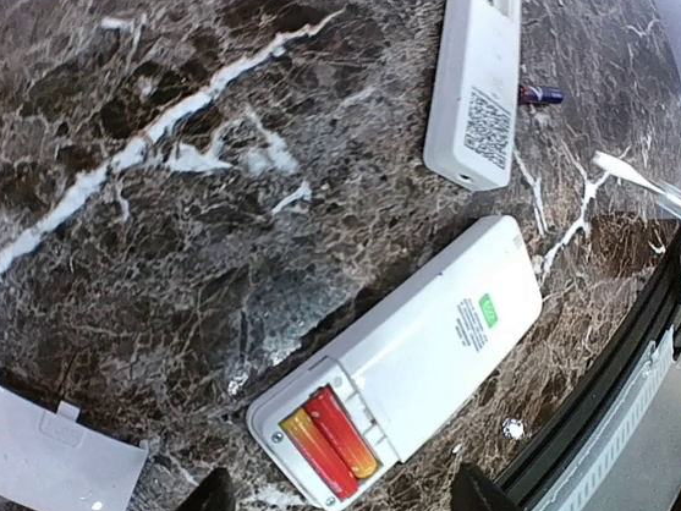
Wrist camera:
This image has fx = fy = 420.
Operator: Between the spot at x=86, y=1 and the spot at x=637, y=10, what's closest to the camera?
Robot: the spot at x=86, y=1
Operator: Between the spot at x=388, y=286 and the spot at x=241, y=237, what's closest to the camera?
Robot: the spot at x=241, y=237
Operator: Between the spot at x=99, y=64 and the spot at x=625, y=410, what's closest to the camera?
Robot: the spot at x=99, y=64
